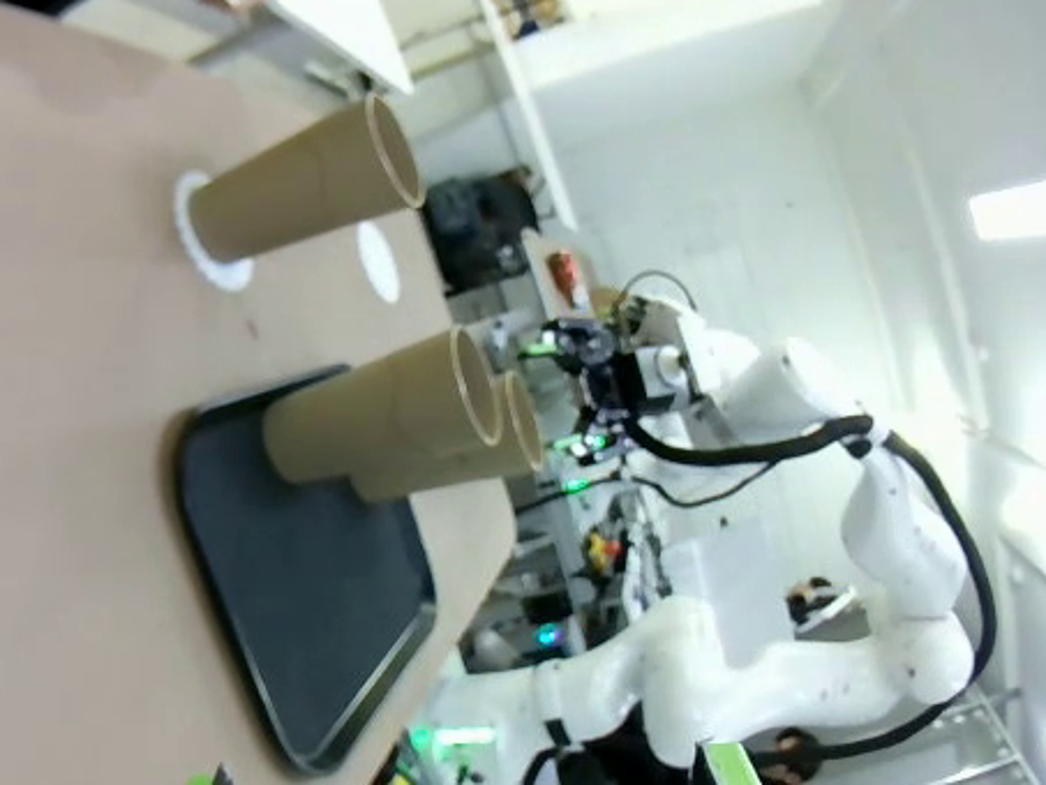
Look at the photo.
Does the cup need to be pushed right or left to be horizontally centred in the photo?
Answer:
right
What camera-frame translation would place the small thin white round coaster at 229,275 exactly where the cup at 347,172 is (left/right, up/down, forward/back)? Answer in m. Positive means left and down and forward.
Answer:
(-0.096, -0.049, -0.087)
